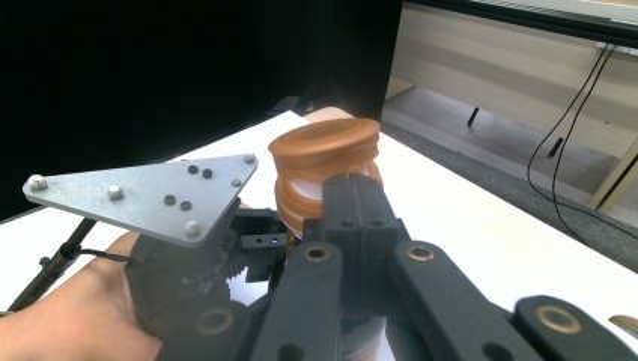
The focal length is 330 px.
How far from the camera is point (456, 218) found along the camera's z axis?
0.42m

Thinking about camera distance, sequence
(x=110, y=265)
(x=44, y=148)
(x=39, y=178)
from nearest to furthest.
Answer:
(x=39, y=178) → (x=110, y=265) → (x=44, y=148)

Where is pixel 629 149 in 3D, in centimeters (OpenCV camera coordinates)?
(108.8, -10.6, 113.6)

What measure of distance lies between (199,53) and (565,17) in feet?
3.23

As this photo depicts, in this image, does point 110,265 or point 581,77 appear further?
point 581,77

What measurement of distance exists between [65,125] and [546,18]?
1287 millimetres

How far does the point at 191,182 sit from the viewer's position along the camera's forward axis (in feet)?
0.44

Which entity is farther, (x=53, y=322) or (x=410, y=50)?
(x=410, y=50)

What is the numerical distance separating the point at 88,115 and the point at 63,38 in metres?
0.20

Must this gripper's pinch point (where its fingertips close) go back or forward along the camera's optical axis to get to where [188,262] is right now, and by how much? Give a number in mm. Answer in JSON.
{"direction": "forward", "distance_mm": 36}

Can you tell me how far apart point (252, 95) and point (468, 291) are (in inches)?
48.09

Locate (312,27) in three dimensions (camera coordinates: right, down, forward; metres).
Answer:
(-0.022, -0.542, 1.160)

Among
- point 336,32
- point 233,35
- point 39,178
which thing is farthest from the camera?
point 336,32

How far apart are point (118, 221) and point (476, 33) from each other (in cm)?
149.0

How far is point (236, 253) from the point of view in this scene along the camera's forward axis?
0.18 metres

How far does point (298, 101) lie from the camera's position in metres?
1.35

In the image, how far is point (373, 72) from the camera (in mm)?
1437

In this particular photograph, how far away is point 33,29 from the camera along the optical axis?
0.75m

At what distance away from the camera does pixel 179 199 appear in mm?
126

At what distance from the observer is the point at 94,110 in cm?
91.0

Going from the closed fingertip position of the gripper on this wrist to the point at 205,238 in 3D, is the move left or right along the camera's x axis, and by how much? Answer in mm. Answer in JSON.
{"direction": "left", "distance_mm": 50}

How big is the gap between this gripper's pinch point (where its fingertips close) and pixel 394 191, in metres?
0.35

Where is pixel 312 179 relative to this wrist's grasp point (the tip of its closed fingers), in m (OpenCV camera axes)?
(-0.011, -0.007, 0.013)

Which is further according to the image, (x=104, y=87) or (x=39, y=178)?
(x=104, y=87)

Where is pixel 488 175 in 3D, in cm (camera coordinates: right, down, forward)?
(77.0, -2.2, 147.7)

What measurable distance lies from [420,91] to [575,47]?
102.9 cm

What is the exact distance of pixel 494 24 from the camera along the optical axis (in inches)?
48.37
